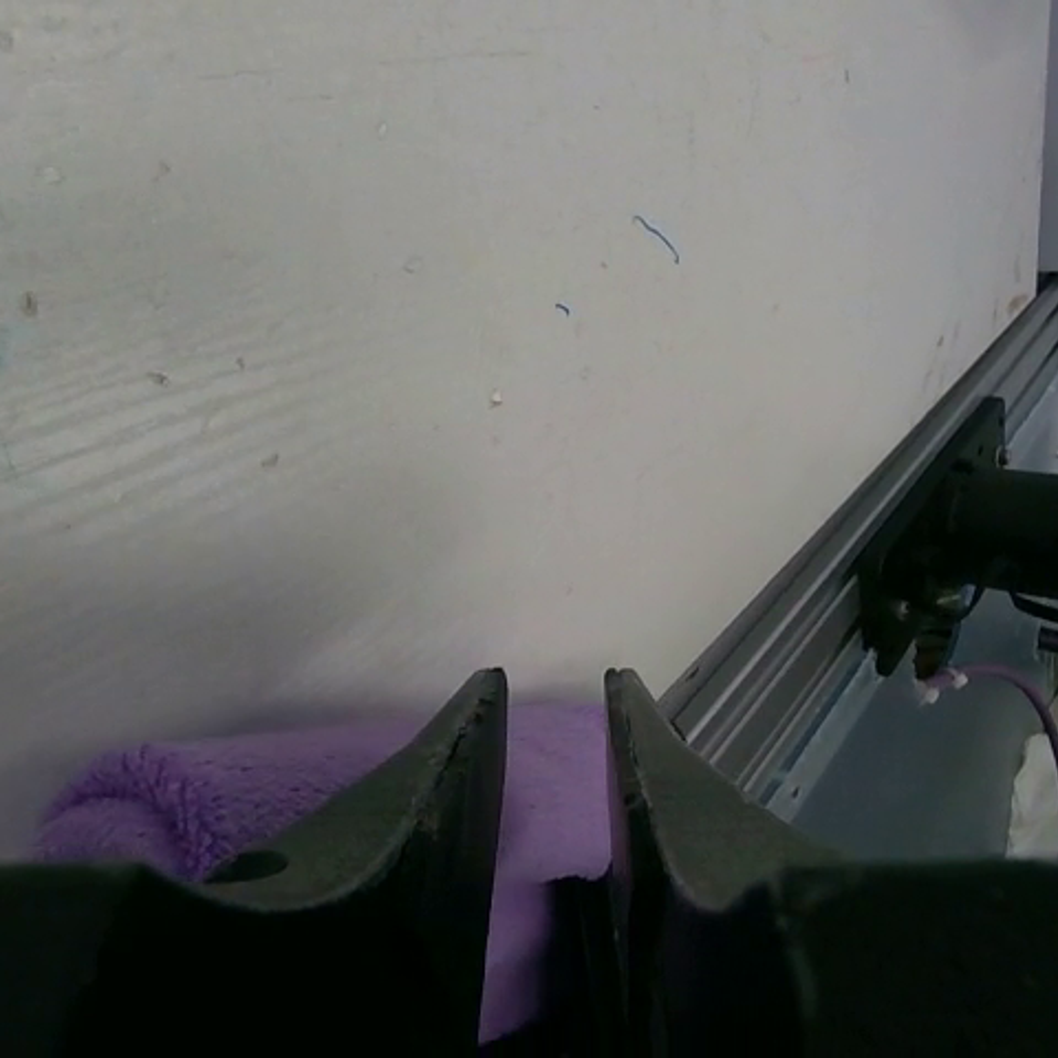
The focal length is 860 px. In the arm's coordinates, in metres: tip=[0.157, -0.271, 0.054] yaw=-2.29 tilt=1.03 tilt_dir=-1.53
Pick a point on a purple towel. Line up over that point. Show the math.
Purple towel: at (173, 805)
Spot straight below the gripper: (378, 619)
Offset right in the image ≈ -0.051 m
Offset up in the image ≈ -0.015 m
Image right, in the arm's axes = (cos(yaw), sin(yaw)) = (cos(-2.29), sin(-2.29)) = (-0.659, -0.752)
Image up, in the arm's axes = (-sin(yaw), cos(yaw)) = (0.752, -0.659)
Move = offset right × image right + offset up × image up = -0.051 × (-0.659, -0.752) + (-0.015) × (0.752, -0.659) = (0.022, 0.048) m
New position = tip + move = (0.157, -0.271) + (0.022, 0.048) = (0.179, -0.223) m
Length of the move = √(0.022² + 0.048²) = 0.053 m
Lined up before moving (within 0.02 m)? 0.053 ≥ 0.02, so no
